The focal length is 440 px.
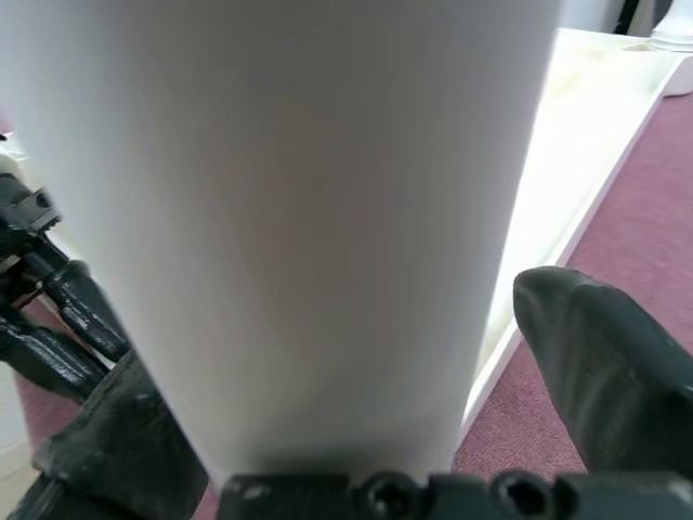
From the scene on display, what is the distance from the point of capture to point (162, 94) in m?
0.042

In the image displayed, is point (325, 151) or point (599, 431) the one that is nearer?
point (325, 151)

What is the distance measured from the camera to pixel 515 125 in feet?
0.164

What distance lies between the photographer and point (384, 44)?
0.129ft

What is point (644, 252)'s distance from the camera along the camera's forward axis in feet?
0.804

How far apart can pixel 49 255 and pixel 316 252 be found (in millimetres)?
168

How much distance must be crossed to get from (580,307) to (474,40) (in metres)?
0.054

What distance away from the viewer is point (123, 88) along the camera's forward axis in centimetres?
4.2

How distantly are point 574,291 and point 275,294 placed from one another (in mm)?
58

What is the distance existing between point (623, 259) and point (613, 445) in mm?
206

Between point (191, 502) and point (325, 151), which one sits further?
point (191, 502)

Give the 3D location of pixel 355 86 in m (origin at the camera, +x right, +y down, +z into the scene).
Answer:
(0.001, -0.016, 0.040)

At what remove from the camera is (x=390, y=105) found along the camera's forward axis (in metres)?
0.042

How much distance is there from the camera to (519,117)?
0.050 metres

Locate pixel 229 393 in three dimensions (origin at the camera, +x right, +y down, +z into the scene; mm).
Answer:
(-17, 20, 62)

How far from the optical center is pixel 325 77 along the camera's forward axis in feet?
0.131

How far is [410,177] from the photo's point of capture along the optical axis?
0.046 meters

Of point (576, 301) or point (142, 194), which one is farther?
point (576, 301)

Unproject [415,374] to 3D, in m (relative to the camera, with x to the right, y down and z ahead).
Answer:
(0.010, 0.017, 0.063)

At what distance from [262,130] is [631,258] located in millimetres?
258

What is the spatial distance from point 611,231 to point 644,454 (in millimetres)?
230
